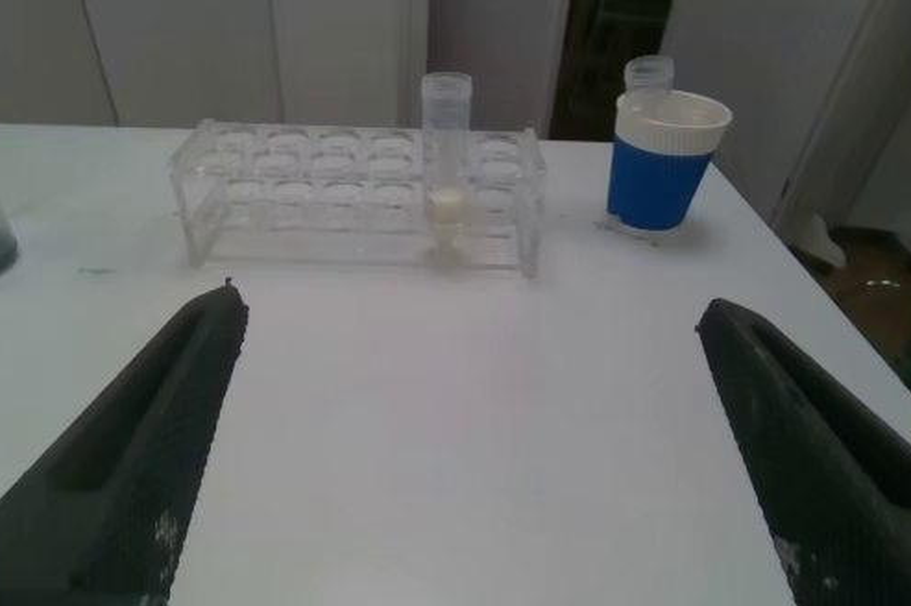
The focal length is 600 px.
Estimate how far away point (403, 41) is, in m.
1.02
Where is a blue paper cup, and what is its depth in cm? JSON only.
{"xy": [662, 150], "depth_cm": 40.5}
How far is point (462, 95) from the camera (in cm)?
35.6
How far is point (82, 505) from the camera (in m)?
0.07
